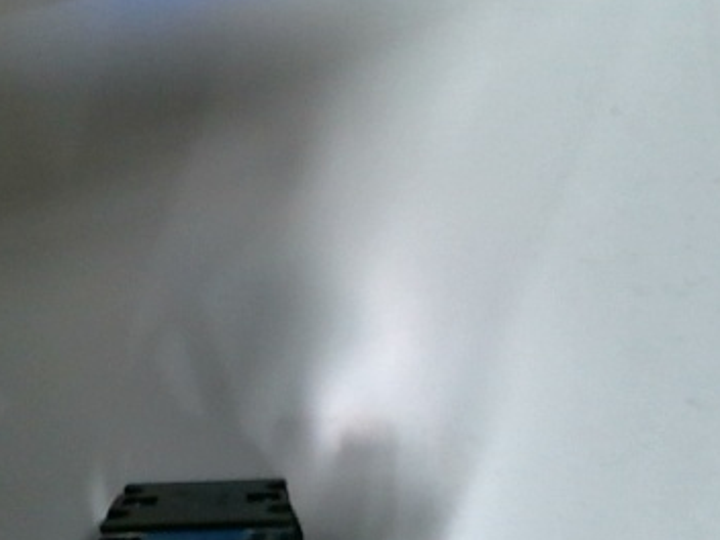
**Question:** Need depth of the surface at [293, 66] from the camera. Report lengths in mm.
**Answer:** 157mm

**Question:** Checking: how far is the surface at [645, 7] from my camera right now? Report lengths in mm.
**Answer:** 167mm

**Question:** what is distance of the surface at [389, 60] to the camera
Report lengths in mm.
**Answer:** 160mm

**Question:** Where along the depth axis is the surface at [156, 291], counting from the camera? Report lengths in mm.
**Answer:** 153mm

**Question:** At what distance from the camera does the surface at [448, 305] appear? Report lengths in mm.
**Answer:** 162mm

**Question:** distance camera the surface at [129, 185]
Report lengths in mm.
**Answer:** 152mm

